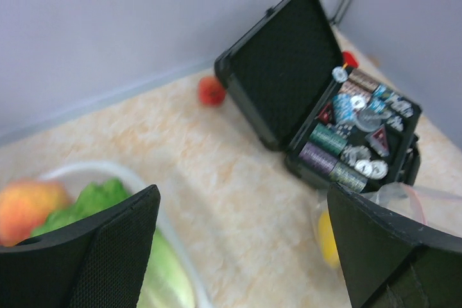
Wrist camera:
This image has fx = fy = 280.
How much reach is still needed along the approach axis to get level with the orange-pink peach at <24, 203>?
Answer:
Approximately 0.070 m
Measure how far the yellow fruit at <326, 240> is from the gripper's fingertips.
Answer:
Approximately 0.359 m
Looking at the gripper, is the orange-pink peach at <24, 203> off to its left or its right?
Answer:
Left
